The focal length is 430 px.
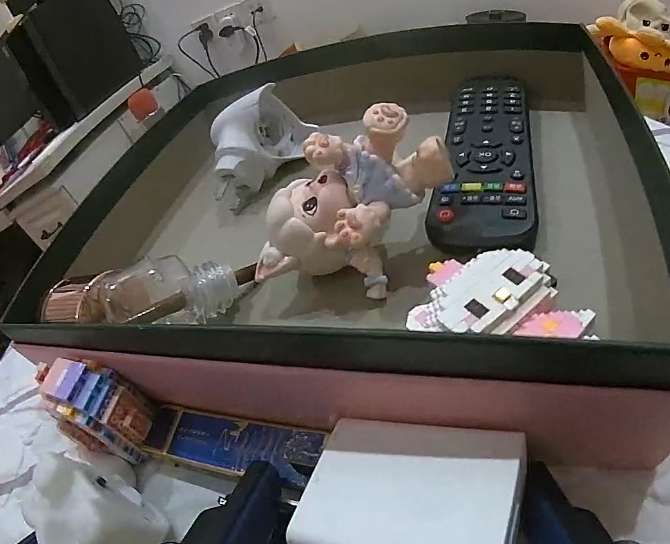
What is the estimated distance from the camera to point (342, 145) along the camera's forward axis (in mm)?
153

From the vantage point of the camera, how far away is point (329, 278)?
179mm

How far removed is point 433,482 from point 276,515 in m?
0.05

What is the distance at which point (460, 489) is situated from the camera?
8.1cm

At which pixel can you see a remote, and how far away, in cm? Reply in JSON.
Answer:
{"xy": [490, 161], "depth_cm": 17.9}

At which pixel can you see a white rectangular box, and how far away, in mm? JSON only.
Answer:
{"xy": [414, 513], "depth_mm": 79}

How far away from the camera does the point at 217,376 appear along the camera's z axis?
0.12 meters

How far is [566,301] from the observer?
0.13m

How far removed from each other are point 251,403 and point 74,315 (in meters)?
0.10

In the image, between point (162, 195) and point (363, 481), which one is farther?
point (162, 195)

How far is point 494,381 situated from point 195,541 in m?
0.07

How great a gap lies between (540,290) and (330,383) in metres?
0.07

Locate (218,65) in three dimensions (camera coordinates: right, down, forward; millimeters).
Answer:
(-350, -614, 1116)

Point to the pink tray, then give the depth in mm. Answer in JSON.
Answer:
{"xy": [472, 400], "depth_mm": 84}

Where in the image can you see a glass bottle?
[148, 296]

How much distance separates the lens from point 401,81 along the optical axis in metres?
0.26

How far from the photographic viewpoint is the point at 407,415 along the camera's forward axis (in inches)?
3.88

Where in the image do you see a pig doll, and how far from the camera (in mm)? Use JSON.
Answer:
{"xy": [341, 199], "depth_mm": 154}

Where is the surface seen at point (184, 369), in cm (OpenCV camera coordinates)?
(-4.5, 2.7, 11.8)

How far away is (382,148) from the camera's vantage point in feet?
0.47

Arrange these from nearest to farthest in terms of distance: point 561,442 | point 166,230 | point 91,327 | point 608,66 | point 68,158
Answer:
1. point 561,442
2. point 91,327
3. point 608,66
4. point 166,230
5. point 68,158

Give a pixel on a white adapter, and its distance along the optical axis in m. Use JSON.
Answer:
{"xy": [255, 134], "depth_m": 0.234}

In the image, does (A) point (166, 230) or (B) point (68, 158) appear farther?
(B) point (68, 158)
